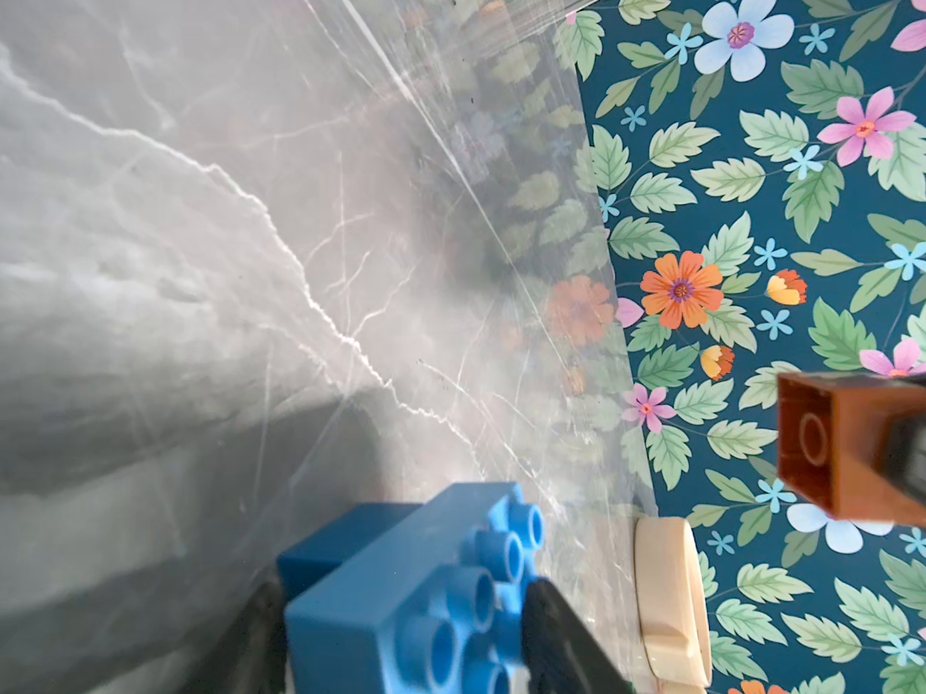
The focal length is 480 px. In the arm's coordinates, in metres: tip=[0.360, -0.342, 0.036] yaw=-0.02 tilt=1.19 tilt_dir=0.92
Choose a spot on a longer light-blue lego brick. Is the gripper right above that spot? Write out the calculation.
Longer light-blue lego brick: pixel (400, 629)
Going straight down, the gripper lands at: (410, 604)
Error right in the picture: about -0.027 m
Error up in the picture: about 0.000 m
Picture right, in the arm's axes = (cos(yaw), sin(yaw)) = (cos(-0.02), sin(-0.02)) = (1.000, -0.020)
Picture up, in the arm's axes = (-sin(yaw), cos(yaw)) = (0.020, 1.000)
Move = error right * picture right + error up * picture up = -0.027 * (1.000, -0.020) + 0.000 * (0.020, 1.000) = (-0.027, 0.001) m
New position = tip + move = (0.360, -0.342) + (-0.027, 0.001) = (0.333, -0.341) m
Length of the move = sqrt((-0.027)^2 + 0.001^2) = 0.027 m
Lined up (within 0.02 m)? 0.027 >= 0.02, so no
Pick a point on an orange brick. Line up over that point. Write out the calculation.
Orange brick: pixel (841, 449)
Going straight down, the gripper lands at: (410, 604)
Error right in the picture: about 0.076 m
Error up in the picture: about 0.031 m
Picture right, in the arm's axes = (cos(yaw), sin(yaw)) = (cos(-0.02), sin(-0.02)) = (1.000, -0.020)
Picture up, in the arm's axes = (-sin(yaw), cos(yaw)) = (0.020, 1.000)
Move = error right * picture right + error up * picture up = 0.076 * (1.000, -0.020) + 0.031 * (0.020, 1.000) = (0.077, 0.029) m
New position = tip + move = (0.360, -0.342) + (0.077, 0.029) = (0.437, -0.313) m
Length of the move = sqrt(0.077^2 + 0.029^2) = 0.082 m
Lined up to begin with (within 0.02 m)? 0.082 >= 0.02, so no
